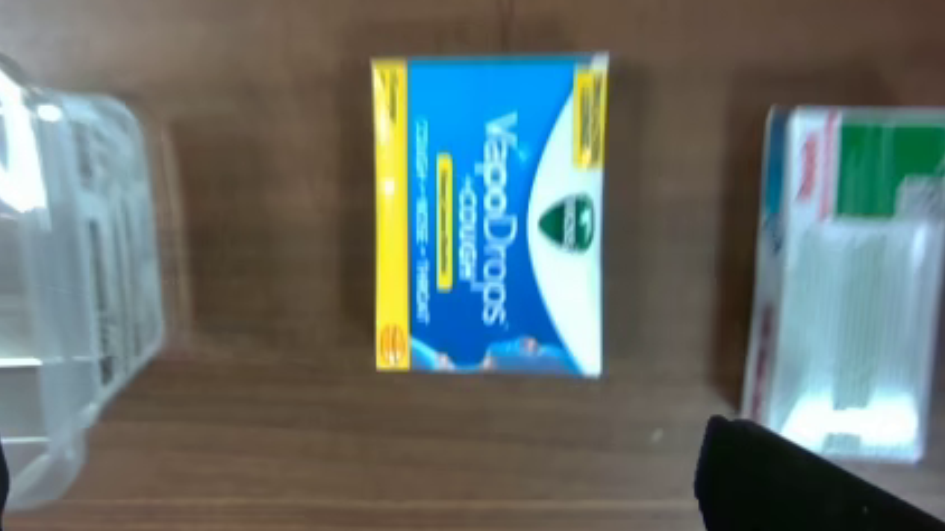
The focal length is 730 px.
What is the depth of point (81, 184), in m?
0.23
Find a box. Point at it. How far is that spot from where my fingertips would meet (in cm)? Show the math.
Where the fingertips would meet: at (368, 450), depth ≈ 9.5 cm
Box: at (489, 122), depth ≈ 24.8 cm
Ahead = object depth − fingertip depth = 24.8 − 9.5 = 15.3 cm
Right of the fingertips ≈ 4.1 cm
Down from the fingertips ≈ -5.6 cm
Straight-line distance = √(ahead² + right² + down²) = √(15.3² + 4.1² + (-5.6)²) = 16.8 cm
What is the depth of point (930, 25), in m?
0.26
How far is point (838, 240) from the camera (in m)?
0.24
